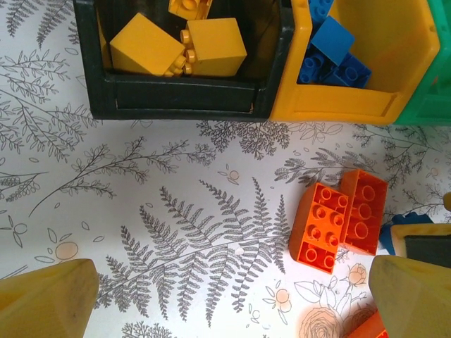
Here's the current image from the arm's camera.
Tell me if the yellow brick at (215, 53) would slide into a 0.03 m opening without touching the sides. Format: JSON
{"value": false}
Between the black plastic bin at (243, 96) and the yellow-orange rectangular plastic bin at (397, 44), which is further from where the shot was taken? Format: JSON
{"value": "yellow-orange rectangular plastic bin"}
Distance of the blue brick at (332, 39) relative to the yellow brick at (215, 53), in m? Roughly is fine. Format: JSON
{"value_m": 0.11}
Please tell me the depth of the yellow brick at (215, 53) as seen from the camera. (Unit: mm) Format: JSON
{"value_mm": 196}
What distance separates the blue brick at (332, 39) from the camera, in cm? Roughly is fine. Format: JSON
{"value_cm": 23}
